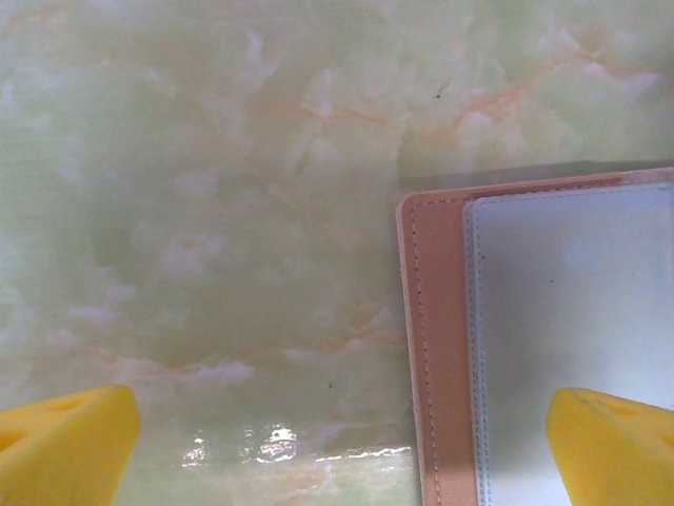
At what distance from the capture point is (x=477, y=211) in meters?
0.101

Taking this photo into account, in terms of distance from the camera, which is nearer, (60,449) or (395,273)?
(60,449)

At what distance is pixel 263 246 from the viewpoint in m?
0.105

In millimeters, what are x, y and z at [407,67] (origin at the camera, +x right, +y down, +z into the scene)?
(18, -47, 105)

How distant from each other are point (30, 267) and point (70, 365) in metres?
0.026

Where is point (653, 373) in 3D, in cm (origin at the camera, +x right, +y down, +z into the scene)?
(8.4, 3.2, 10.9)

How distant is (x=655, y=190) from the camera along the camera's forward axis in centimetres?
10.4

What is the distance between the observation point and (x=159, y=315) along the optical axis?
10.4 cm

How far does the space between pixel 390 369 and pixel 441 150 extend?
59mm

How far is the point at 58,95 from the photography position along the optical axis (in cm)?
9.9

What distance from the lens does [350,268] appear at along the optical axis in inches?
4.22

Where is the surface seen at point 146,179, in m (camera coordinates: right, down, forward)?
(-0.047, -0.018, 0.102)

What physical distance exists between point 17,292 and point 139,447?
0.049 m

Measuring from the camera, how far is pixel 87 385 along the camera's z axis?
104 mm

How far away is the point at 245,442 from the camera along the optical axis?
10.8cm

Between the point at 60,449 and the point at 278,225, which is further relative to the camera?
the point at 278,225

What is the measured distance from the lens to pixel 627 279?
10.6 centimetres

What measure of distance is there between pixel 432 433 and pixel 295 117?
0.295 ft

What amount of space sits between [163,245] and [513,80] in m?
0.099

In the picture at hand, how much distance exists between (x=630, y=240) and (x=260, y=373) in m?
0.100
